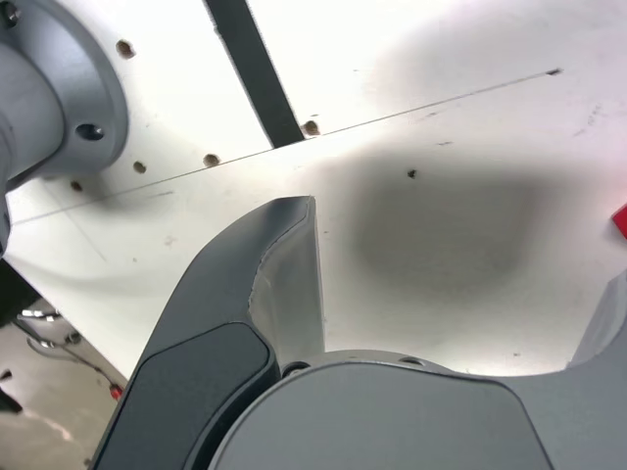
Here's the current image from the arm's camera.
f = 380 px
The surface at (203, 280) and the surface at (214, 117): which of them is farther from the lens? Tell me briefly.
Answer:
Probably the surface at (214, 117).
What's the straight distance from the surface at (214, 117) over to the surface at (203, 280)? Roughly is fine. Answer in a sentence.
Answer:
I'd say 0.15 m.
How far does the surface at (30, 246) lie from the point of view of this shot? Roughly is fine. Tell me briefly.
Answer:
Somewhere near 0.31 m.
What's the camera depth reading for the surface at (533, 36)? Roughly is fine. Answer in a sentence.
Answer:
The depth is 0.16 m.
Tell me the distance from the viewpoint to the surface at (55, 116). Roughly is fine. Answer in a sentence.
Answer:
I'd estimate 0.19 m.
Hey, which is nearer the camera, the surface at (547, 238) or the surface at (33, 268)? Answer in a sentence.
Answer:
It's the surface at (547, 238).
